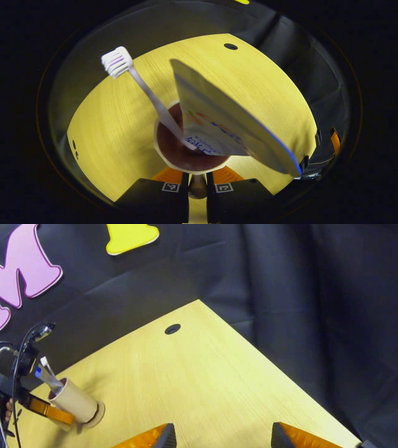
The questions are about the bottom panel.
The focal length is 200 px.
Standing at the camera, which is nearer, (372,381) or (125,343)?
(372,381)

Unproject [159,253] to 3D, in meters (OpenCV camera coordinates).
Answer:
(-0.128, -0.292, 0.550)

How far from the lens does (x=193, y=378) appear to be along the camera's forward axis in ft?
1.224

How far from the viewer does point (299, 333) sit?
57.9cm

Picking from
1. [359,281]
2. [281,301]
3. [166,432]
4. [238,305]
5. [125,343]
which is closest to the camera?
[166,432]

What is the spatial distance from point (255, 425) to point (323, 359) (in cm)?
44.5

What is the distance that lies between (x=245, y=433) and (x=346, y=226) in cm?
46.0

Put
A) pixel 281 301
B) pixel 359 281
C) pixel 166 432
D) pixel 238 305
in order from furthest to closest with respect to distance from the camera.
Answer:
pixel 238 305
pixel 281 301
pixel 359 281
pixel 166 432

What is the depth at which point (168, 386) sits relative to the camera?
38.2 centimetres

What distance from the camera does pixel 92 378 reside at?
0.522 m

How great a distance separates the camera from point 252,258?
0.554 meters

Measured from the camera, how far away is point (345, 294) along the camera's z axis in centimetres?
33.7

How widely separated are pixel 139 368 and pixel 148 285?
30.8 centimetres

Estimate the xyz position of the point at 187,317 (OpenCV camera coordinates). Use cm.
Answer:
(-3.7, -6.5, 60.8)

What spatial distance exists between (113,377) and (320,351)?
635mm

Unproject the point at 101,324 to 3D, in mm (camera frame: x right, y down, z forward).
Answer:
(-344, -48, 616)

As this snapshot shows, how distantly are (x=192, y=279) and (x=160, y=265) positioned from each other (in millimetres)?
129

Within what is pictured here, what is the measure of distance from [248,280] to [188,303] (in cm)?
23.4

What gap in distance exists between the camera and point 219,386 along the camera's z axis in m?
0.333

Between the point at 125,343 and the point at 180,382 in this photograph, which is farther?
the point at 125,343

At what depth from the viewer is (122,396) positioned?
0.400 metres

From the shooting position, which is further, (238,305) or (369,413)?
(238,305)

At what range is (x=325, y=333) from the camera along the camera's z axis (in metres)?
0.483
